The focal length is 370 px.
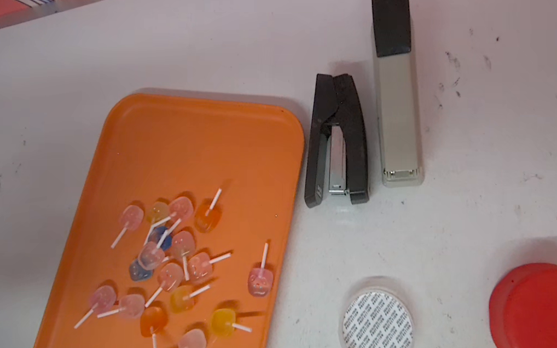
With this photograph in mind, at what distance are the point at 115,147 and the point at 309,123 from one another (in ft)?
0.684

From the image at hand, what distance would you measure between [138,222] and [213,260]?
0.291 feet

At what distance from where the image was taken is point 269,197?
32.3 centimetres

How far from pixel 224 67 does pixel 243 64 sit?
2.1 cm

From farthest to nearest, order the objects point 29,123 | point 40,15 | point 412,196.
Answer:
1. point 40,15
2. point 29,123
3. point 412,196

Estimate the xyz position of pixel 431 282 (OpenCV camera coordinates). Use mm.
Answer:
(115, 76, 265)

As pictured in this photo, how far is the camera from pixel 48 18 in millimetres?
503

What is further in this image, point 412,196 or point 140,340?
point 140,340

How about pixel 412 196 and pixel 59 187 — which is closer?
pixel 412 196

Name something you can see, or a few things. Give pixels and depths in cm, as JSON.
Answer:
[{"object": "staplers", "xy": [336, 139], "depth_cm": 29.7}, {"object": "tray", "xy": [199, 127], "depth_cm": 37.0}]

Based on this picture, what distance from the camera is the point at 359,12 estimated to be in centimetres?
34.6

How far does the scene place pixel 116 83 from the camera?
43.0 centimetres

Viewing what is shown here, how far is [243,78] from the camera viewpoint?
37.1 cm

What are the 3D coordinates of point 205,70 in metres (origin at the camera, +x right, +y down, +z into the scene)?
(-0.074, -0.099, 0.391)

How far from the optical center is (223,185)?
34.3 centimetres

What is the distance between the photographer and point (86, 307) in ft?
1.181

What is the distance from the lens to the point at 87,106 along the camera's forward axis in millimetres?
436

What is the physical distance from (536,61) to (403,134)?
13.0cm
